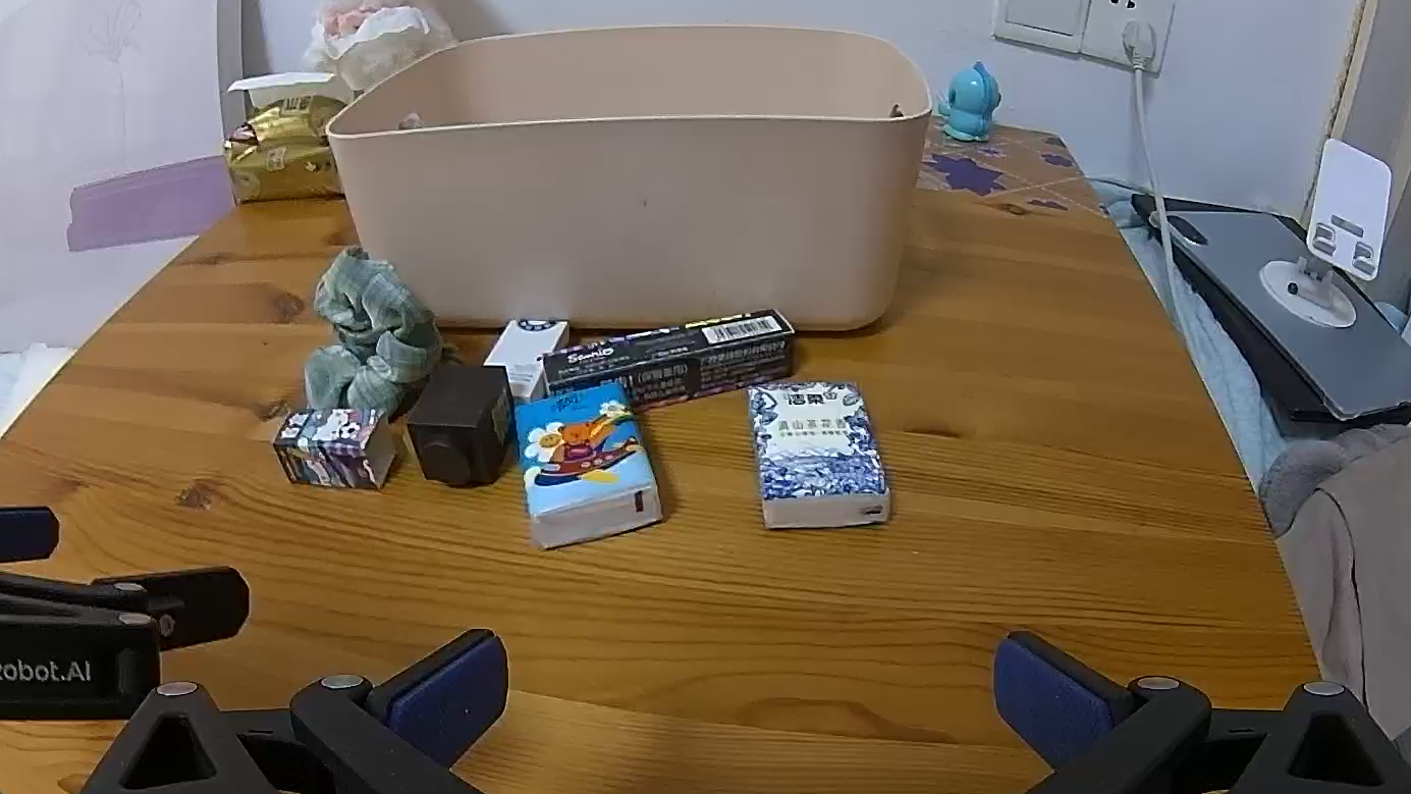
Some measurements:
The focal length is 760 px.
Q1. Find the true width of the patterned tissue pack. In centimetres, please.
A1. Around 4.8 centimetres.

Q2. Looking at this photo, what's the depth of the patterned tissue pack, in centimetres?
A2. Around 28.8 centimetres.

